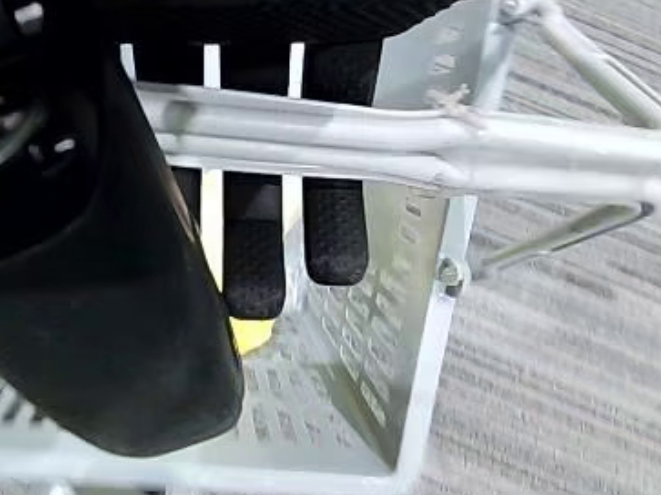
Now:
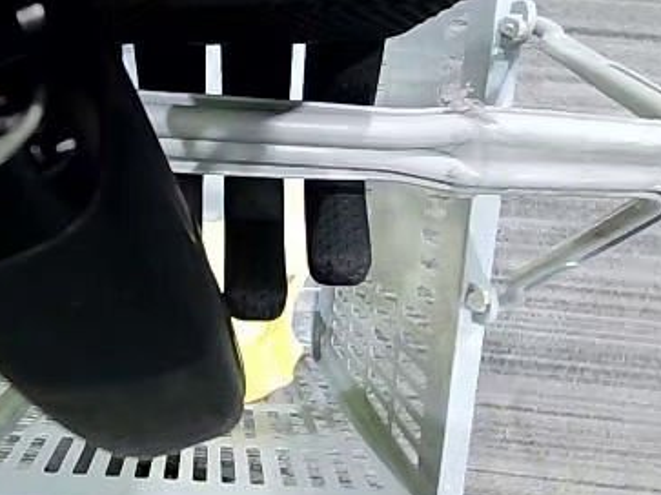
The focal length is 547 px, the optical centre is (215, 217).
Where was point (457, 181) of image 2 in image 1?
moved
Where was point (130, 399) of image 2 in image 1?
on the gripper
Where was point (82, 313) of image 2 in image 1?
on the gripper
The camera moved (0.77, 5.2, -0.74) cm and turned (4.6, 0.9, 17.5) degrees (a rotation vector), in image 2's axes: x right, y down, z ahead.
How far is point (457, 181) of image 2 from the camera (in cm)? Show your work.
In image 1: it moved, so can't triangulate
Estimated depth ≈ 11.4 cm
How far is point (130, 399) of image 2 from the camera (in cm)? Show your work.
In image 1: it moves with the camera, so can't triangulate
Estimated depth ≈ 8.5 cm
